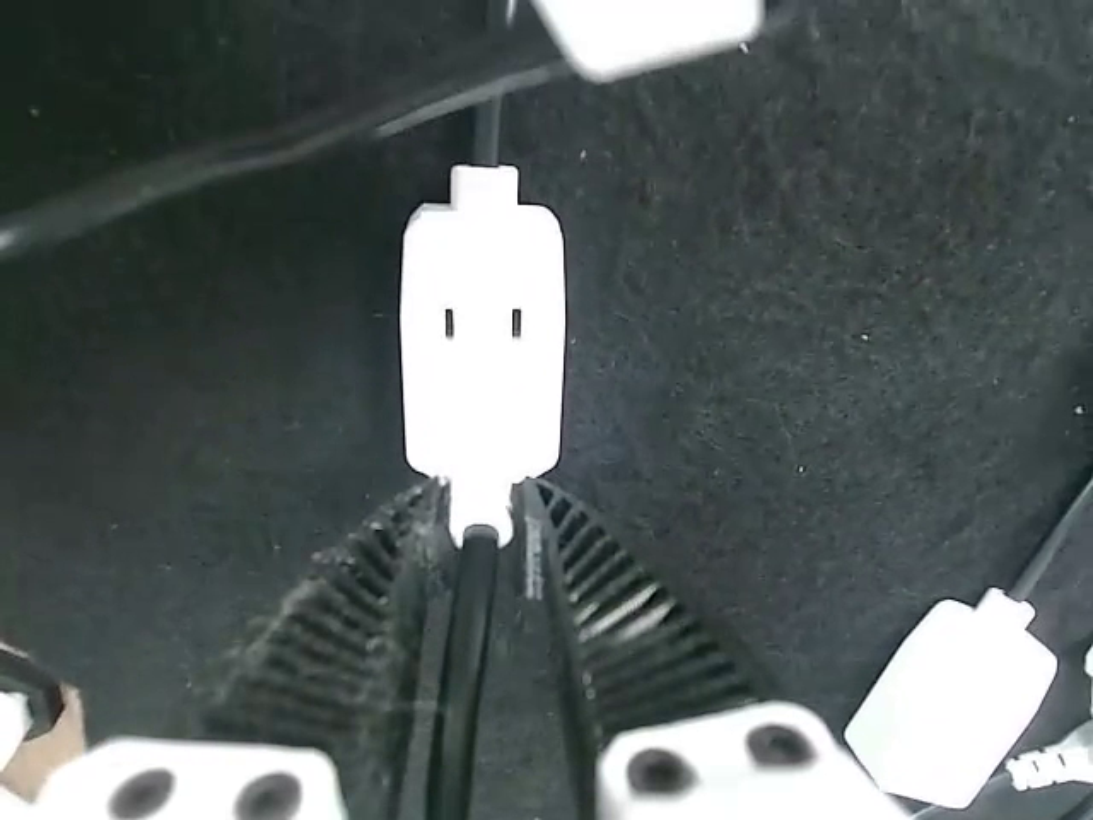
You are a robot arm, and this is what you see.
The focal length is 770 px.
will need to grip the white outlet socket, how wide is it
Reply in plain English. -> Somewhere near 3 cm.
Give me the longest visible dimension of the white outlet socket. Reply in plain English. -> Maybe 6 cm.
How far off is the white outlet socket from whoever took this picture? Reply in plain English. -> 13 cm, roughly.
